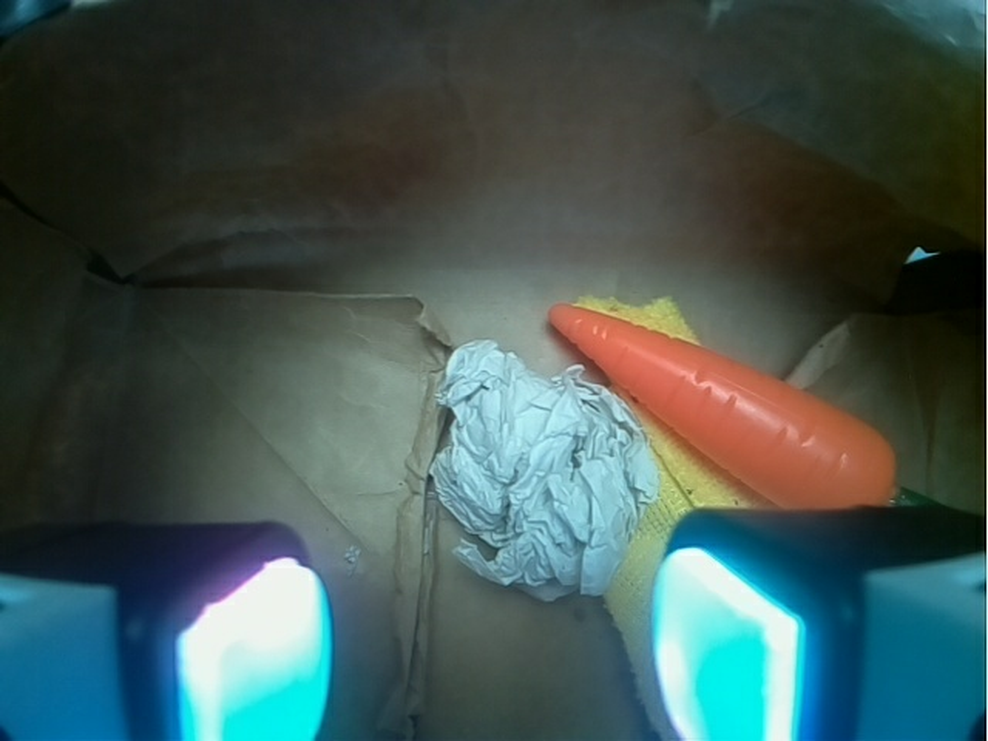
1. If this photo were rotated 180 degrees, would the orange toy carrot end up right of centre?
No
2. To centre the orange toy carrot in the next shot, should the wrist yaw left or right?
Right
